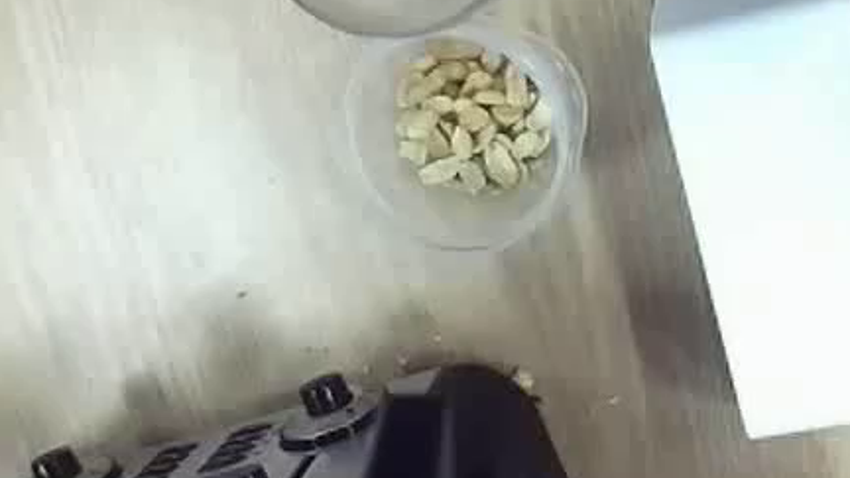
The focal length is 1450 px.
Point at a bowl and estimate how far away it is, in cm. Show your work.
Pixel: (455, 221)
Opposite edges: (343, 138), (585, 138)
Size in the image = 585 - 343 = 242 px
Physical size ~ 10.7 cm
Depth = focal length * physical size / size in the image = 1450 * 10.7 / 242 = 64.1 cm
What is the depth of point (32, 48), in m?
0.664
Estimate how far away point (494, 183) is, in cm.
61.4
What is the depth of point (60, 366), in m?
0.724
